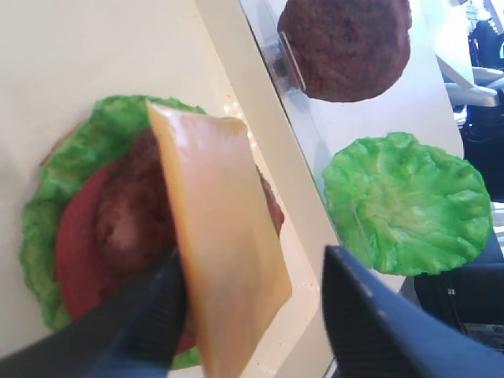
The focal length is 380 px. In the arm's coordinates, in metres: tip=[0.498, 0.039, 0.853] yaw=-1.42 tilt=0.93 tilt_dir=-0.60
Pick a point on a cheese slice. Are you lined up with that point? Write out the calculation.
Cheese slice: pixel (220, 236)
Going straight down, the gripper lands at: (242, 260)
Offset right in the image ≈ -0.011 m
Offset up in the image ≈ 0.007 m
Image right, in the arm's axes = (cos(yaw), sin(yaw)) = (cos(-1.42), sin(-1.42)) = (0.150, -0.989)
Image up, in the arm's axes = (-sin(yaw), cos(yaw)) = (0.989, 0.150)
Move = offset right × image right + offset up × image up = -0.011 × (0.150, -0.989) + 0.007 × (0.989, 0.150) = (0.005, 0.012) m
Target = tip + move = (0.498, 0.039) + (0.005, 0.012) = (0.503, 0.051) m
Distance to move = √(0.005² + 0.012²) = 0.013 m
Lined up (within 0.02 m)? 0.013 < 0.02, so yes
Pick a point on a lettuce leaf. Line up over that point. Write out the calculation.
Lettuce leaf: pixel (405, 205)
Going straight down, the gripper lands at: (242, 260)
Offset right in the image ≈ 0.184 m
Offset up in the image ≈ 0.043 m
Image right, in the arm's axes = (cos(yaw), sin(yaw)) = (cos(-1.42), sin(-1.42)) = (0.150, -0.989)
Image up, in the arm's axes = (-sin(yaw), cos(yaw)) = (0.989, 0.150)
Move = offset right × image right + offset up × image up = 0.184 × (0.150, -0.989) + 0.043 × (0.989, 0.150) = (0.070, -0.176) m
Target = tip + move = (0.498, 0.039) + (0.070, -0.176) = (0.568, -0.137) m
Distance to move = √(0.070² + (-0.176)²) = 0.189 m
Already lined up (within 0.02 m)? 0.189 ≥ 0.02, so no
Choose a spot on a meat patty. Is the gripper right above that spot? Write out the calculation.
Meat patty: pixel (346, 43)
Going straight down, the gripper lands at: (242, 260)
Offset right in the image ≈ 0.107 m
Offset up in the image ≈ 0.138 m
Image right, in the arm's axes = (cos(yaw), sin(yaw)) = (cos(-1.42), sin(-1.42)) = (0.150, -0.989)
Image up, in the arm's axes = (-sin(yaw), cos(yaw)) = (0.989, 0.150)
Move = offset right × image right + offset up × image up = 0.107 × (0.150, -0.989) + 0.138 × (0.989, 0.150) = (0.153, -0.085) m
Target = tip + move = (0.498, 0.039) + (0.153, -0.085) = (0.651, -0.046) m
Distance to move = √(0.153² + (-0.085)²) = 0.175 m
Lined up (within 0.02 m)? 0.175 ≥ 0.02, so no
